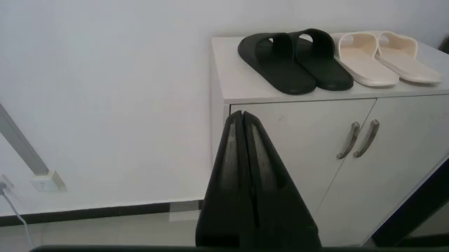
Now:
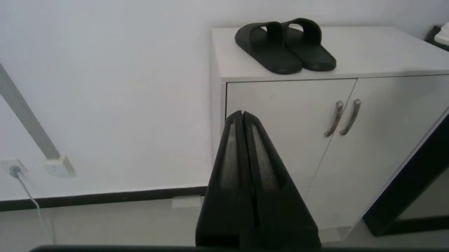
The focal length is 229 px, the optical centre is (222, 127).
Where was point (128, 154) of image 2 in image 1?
[122, 168]
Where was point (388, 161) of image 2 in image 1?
[403, 182]
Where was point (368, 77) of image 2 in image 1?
[389, 96]
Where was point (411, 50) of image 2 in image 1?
[431, 63]
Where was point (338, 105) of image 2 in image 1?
[354, 126]
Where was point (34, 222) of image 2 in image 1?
[21, 239]
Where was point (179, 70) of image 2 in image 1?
[176, 81]
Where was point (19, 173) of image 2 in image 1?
[4, 189]
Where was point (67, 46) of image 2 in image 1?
[54, 56]
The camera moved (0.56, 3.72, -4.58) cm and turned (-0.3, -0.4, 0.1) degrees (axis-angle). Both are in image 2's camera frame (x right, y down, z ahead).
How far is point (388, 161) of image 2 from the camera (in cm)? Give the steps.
Match in image 1: (403, 182)
Lens distortion: too large to triangulate
Estimated depth ≈ 54.3 cm
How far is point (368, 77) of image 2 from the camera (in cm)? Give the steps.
Match in image 1: (389, 96)
Lens distortion: small
Corrected for the turn = (389, 96) rotated by (0.3, 0.4, -0.1) degrees = (392, 94)
Parallax in x = 392 - 368 = 24 px
Pixels from centre = 392 - 222 = 170 px
Depth = (focal length · move right - pixels from centre · move ahead) / parallax = (229 · 0.56 - 170 · (-4.58)) / 24 = (128.24 - (-778.6)) / 24 = 906.84 / 24 = 37.8 cm
